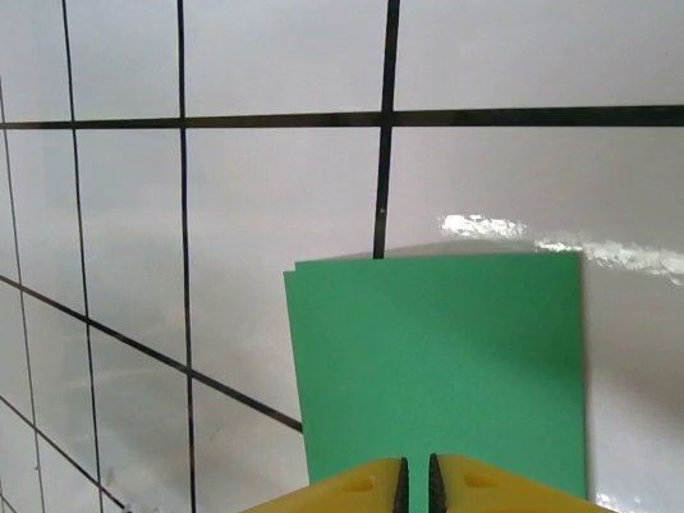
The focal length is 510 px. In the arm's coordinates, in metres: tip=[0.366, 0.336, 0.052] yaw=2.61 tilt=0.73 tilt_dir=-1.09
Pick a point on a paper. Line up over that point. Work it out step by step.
Paper: at (441, 366)
Where the gripper would land: (512, 422)
Error right in the image: about -0.020 m
Error up in the image: about 0.012 m
Image right, in the arm's axes = (cos(yaw), sin(yaw)) = (cos(2.61), sin(2.61)) = (-0.862, 0.507)
Image up, in the arm's axes = (-sin(yaw), cos(yaw)) = (-0.507, -0.862)
Move = error right * image right + error up * image up = -0.020 * (-0.862, 0.507) + 0.012 * (-0.507, -0.862) = (0.011, -0.020) m
Target = tip + move = (0.366, 0.336) + (0.011, -0.020) = (0.377, 0.316) m
Length of the move = sqrt(0.011^2 + (-0.020)^2) = 0.023 m
Lined up before moving (within 0.02 m)? 0.023 >= 0.02, so no
